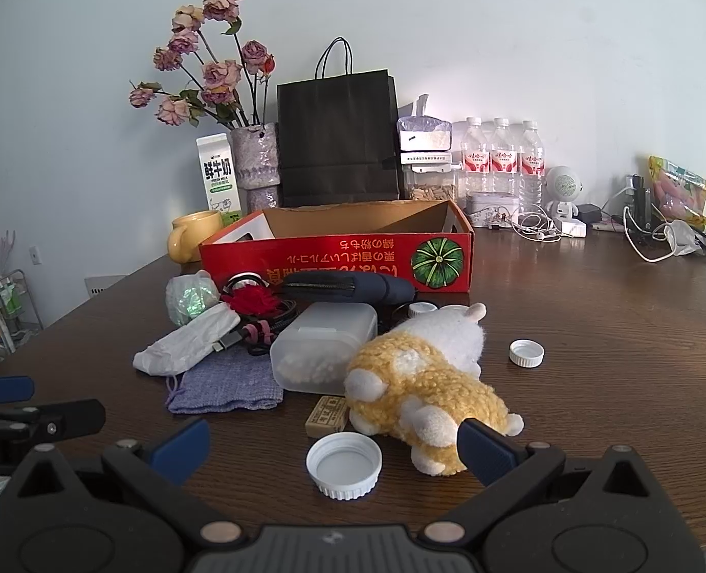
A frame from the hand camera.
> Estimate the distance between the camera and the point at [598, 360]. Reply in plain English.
The point at [598, 360] appears at a camera distance of 28.3 cm.
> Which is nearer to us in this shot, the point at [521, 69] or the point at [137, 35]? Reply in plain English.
Weighing the point at [521, 69] against the point at [137, 35] for camera distance, the nearer is the point at [521, 69].
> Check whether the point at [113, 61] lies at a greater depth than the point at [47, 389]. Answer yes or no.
Yes.
